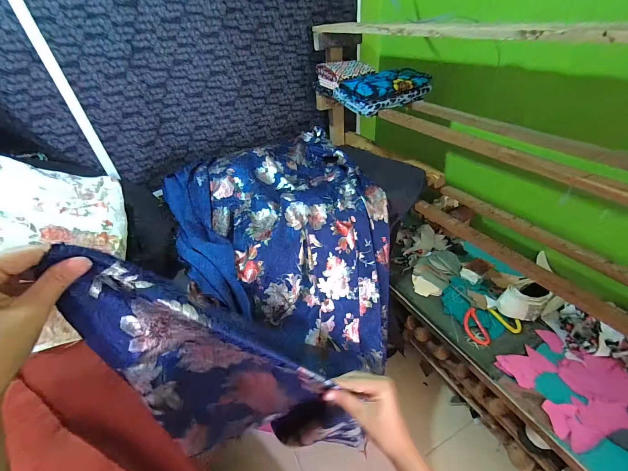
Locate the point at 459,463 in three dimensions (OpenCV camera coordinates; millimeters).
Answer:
(521, 819, 1051)

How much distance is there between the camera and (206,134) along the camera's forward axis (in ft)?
3.667

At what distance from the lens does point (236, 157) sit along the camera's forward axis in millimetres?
959

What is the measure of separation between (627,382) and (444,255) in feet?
1.630

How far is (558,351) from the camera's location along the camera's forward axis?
758 mm

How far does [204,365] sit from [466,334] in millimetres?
727

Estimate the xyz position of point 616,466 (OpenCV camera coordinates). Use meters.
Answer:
(0.602, 0.459, 0.581)

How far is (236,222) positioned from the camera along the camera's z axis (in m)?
0.823

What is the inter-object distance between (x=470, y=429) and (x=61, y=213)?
143.3 centimetres

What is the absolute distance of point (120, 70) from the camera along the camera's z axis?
88.8cm

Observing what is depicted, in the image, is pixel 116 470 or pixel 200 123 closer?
pixel 116 470

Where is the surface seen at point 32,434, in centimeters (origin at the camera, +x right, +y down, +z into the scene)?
(-45.7, 32.3, 47.5)

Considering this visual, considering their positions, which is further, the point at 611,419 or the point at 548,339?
the point at 548,339

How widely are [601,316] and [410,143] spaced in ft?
3.826

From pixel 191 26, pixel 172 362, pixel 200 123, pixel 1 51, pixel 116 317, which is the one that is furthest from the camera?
pixel 200 123

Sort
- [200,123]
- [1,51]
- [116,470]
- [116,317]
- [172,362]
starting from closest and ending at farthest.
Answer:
[116,317] < [172,362] < [116,470] < [1,51] < [200,123]

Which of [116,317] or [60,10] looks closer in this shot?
[116,317]

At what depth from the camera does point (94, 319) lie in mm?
257

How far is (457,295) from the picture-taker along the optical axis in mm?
883

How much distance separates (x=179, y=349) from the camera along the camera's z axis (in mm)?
313

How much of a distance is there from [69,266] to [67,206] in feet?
1.532

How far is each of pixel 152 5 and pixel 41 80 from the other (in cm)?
37.7

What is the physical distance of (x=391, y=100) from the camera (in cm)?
91.9
